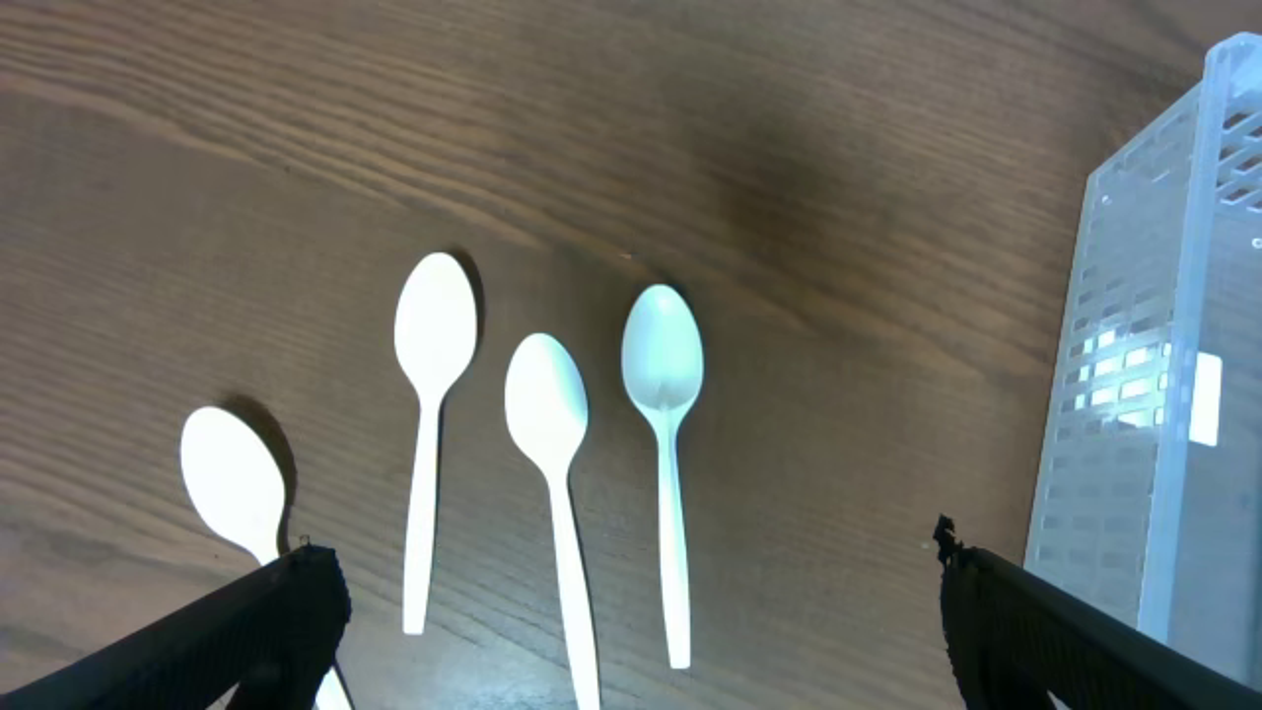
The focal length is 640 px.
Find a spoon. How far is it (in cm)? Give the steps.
Location: (663, 365)
Edges: (662, 286), (662, 610)
Size in pixels = 610 - 286 = 324 px
Physical size ≈ 14.4 cm
Distance = focal length * physical size / size in pixels = 640 * 14.4 / 324 = 28.4 cm
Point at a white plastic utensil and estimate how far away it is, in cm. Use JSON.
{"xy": [436, 318], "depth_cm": 29.7}
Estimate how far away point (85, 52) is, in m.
0.329
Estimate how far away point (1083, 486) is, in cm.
26.4
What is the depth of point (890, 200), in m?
0.327
